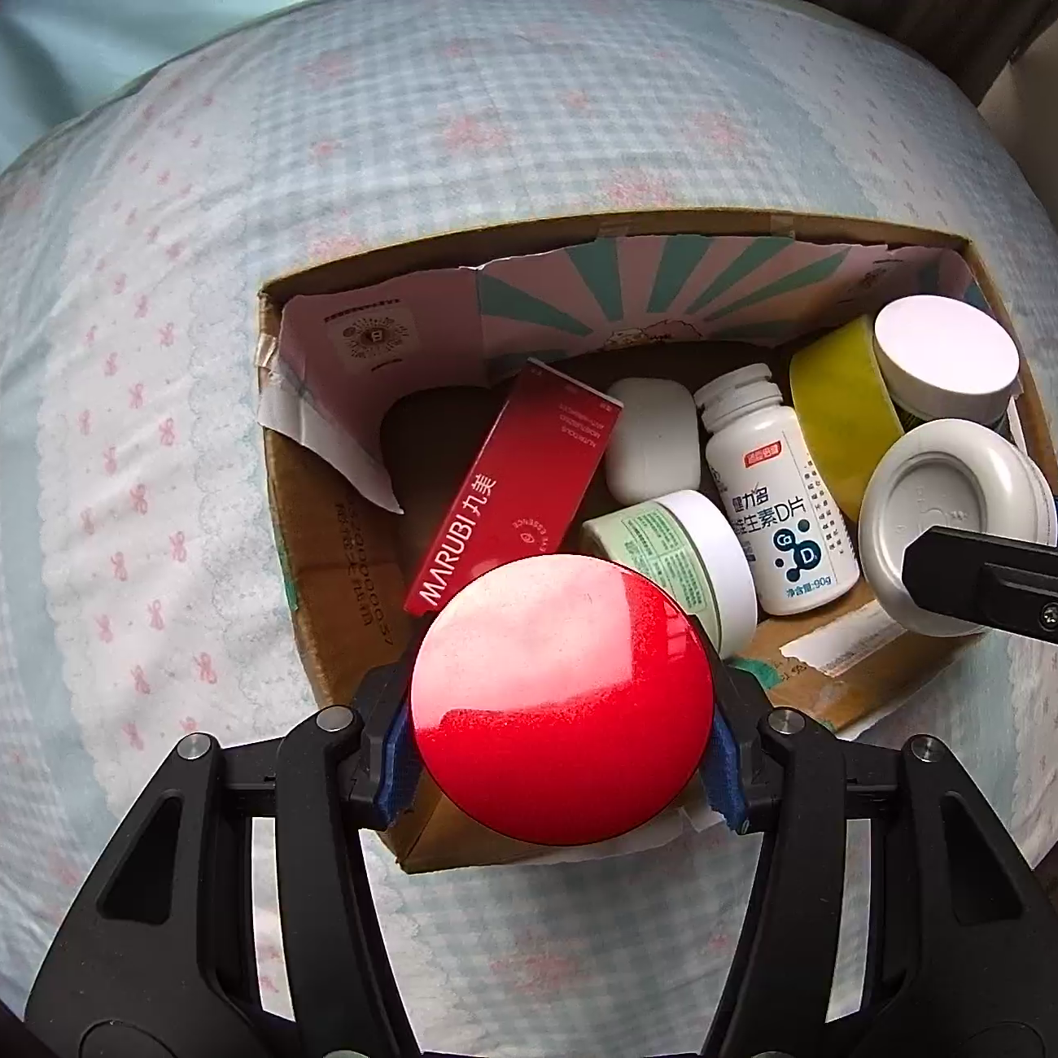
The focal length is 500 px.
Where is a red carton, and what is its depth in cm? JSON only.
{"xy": [523, 487], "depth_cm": 19.3}
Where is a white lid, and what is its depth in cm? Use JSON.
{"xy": [723, 556], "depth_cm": 17.5}
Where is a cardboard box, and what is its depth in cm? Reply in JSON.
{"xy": [836, 662], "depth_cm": 16.2}
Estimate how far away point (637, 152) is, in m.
0.266
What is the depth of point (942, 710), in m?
0.240
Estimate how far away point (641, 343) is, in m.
0.232
